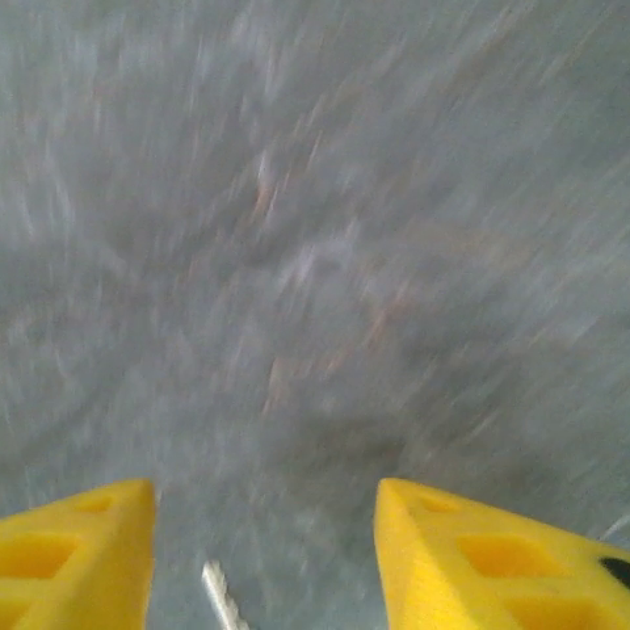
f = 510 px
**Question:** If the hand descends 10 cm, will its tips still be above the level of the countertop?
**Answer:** No.

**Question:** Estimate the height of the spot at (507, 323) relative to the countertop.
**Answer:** Its height is 0.0 cm.

